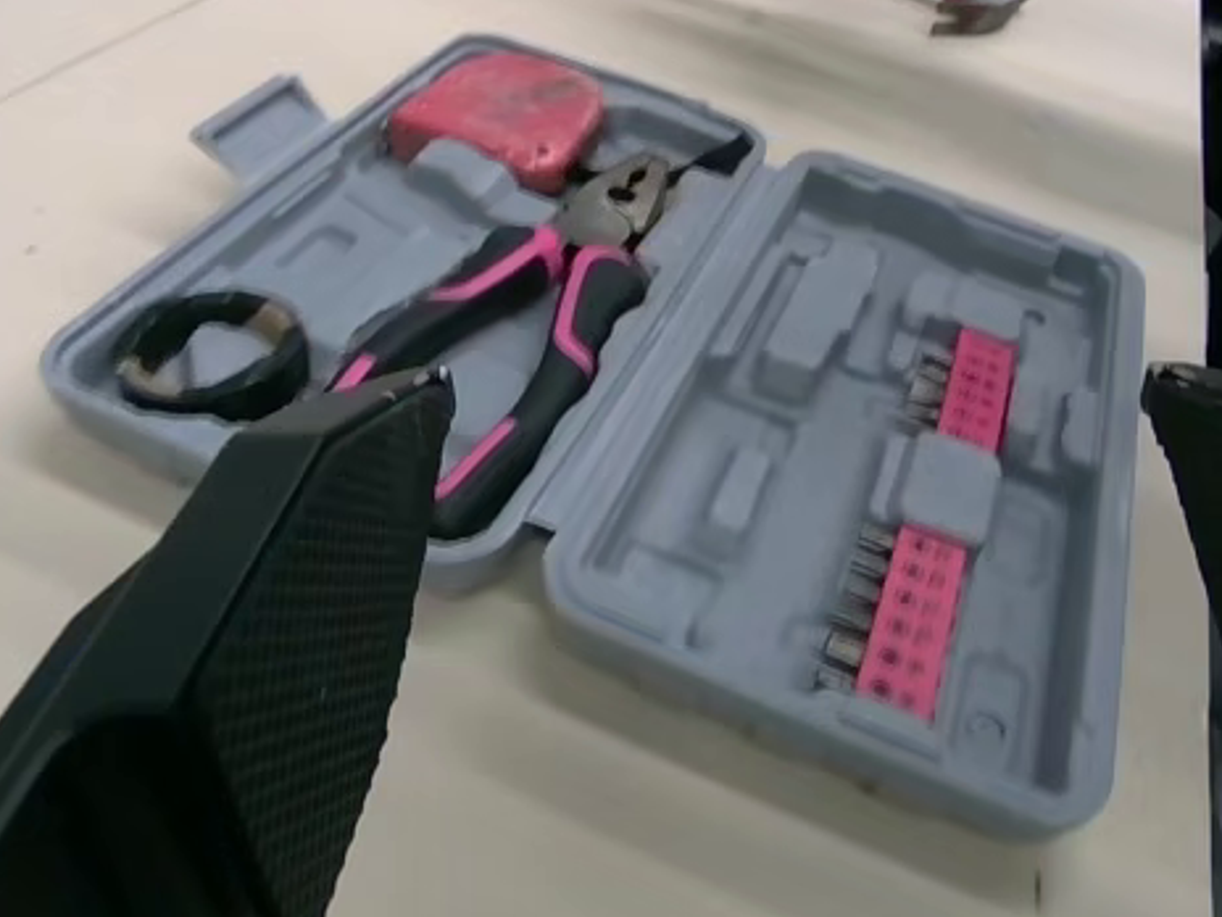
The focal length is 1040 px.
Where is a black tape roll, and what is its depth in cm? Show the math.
Pixel: (164, 328)
Endpoints: (114, 355), (306, 355)
Size in pixels = 306 - 114 = 192 px
True size ~ 4.4 cm
Distance from the camera = focal length * true size / size in pixels = 1040 * 4.4 / 192 = 23.8 cm
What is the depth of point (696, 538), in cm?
23.6
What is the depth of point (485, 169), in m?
0.322
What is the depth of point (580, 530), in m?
0.223
